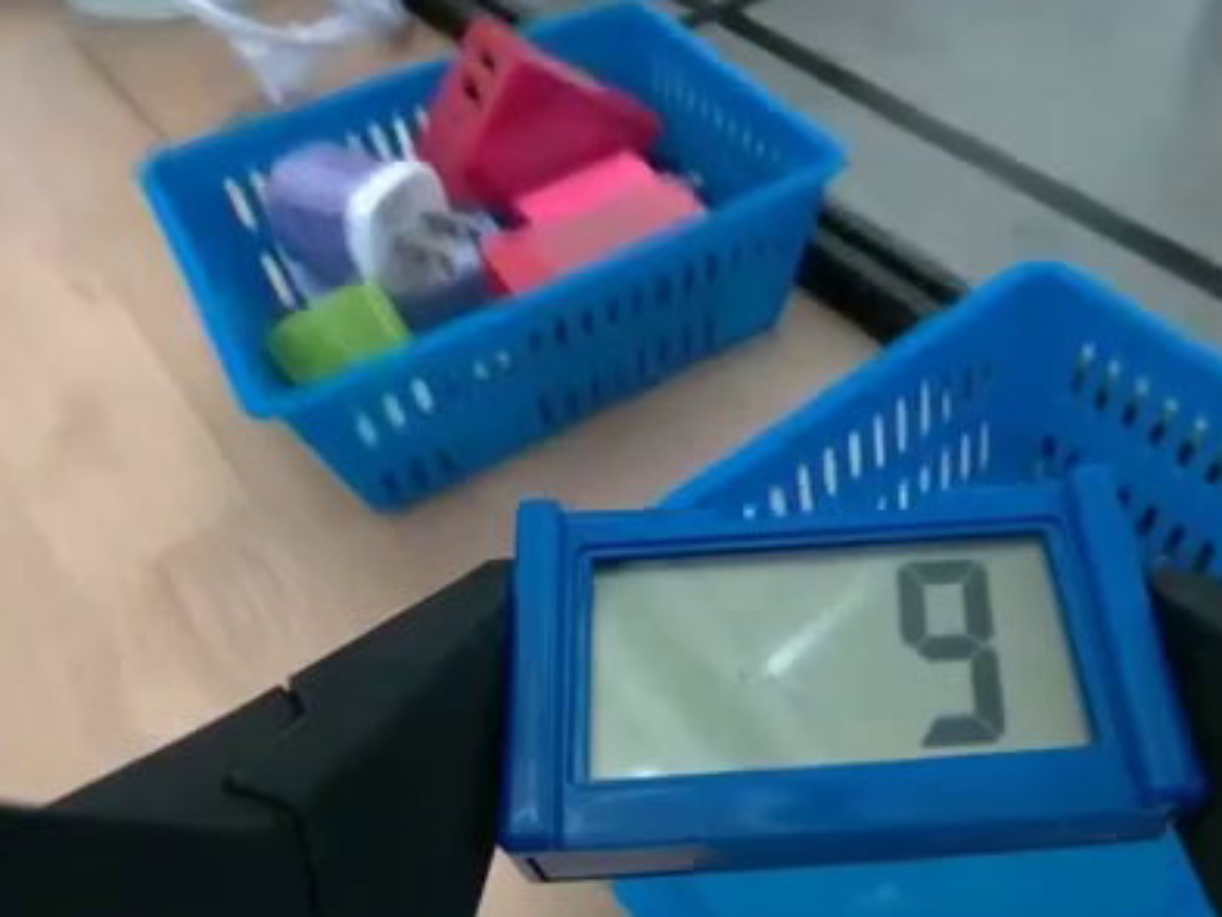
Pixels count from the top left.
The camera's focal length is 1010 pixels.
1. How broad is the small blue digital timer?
That'd be about 3.2 centimetres.
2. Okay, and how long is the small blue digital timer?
5.9 centimetres.
